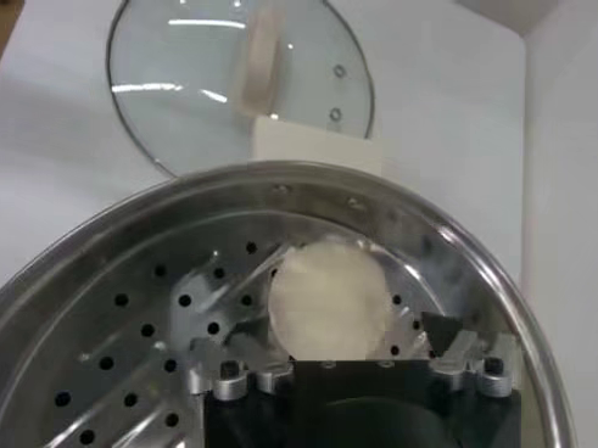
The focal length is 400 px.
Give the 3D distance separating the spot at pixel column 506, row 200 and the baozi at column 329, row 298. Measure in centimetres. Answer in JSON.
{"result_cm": 38}

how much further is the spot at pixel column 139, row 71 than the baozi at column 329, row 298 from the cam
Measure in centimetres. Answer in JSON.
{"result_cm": 18}

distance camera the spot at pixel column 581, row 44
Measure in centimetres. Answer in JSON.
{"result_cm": 49}

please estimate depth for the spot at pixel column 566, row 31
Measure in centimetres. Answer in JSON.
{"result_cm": 52}

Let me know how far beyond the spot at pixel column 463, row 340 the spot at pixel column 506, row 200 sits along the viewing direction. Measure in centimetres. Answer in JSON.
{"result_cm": 34}

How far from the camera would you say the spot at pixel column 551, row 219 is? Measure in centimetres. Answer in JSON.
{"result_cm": 47}

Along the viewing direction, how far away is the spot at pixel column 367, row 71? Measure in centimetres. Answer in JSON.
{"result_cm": 50}

